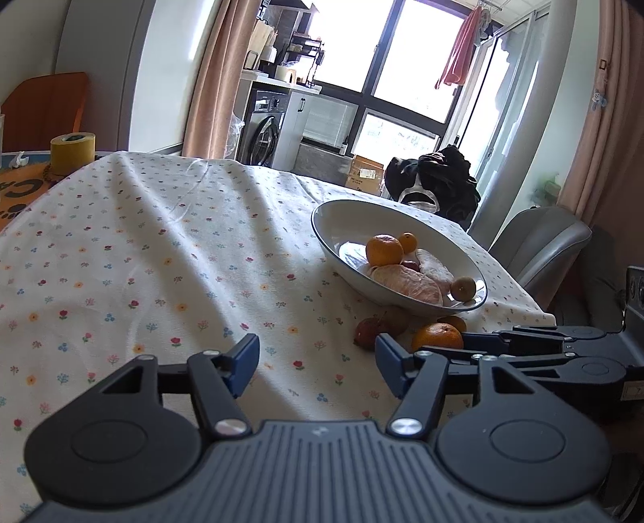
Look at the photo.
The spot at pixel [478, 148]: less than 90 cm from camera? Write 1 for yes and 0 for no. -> 0
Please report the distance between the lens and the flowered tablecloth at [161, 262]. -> 22.3 cm.
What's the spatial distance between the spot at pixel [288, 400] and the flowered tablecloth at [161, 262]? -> 15.2 cm.
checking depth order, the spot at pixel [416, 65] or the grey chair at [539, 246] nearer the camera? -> The grey chair at [539, 246].
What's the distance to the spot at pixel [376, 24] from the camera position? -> 207.3 cm.
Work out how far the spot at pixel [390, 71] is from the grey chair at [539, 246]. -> 215.7 cm.
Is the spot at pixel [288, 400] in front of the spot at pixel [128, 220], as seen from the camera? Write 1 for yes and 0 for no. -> 1
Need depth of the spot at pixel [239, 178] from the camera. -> 42.4 cm.
